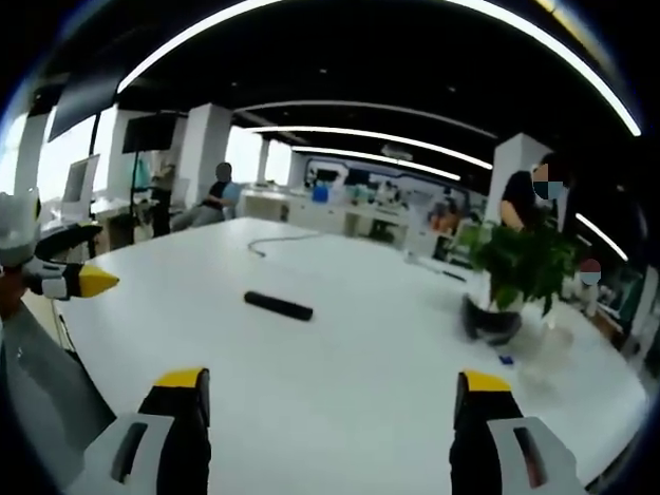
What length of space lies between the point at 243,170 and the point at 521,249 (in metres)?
5.485

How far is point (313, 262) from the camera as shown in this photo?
739 mm

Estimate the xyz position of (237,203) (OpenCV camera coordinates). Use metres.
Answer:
(-1.118, -0.551, 2.512)

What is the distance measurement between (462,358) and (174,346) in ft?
1.694

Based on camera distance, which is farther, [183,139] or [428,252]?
[183,139]

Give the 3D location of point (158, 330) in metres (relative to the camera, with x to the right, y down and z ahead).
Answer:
(-0.294, 0.135, 0.280)

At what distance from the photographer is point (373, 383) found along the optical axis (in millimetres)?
278

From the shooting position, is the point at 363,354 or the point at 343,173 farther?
the point at 343,173

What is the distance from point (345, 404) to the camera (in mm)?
236

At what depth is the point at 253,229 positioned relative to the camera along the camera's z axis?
104.7 centimetres

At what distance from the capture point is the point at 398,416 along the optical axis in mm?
220

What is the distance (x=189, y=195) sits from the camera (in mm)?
3489

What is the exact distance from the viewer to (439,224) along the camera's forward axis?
2647mm

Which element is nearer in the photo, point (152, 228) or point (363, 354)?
point (363, 354)

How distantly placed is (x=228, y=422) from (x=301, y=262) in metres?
0.566

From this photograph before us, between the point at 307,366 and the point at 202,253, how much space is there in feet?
1.789

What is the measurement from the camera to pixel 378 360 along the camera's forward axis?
1.081 ft
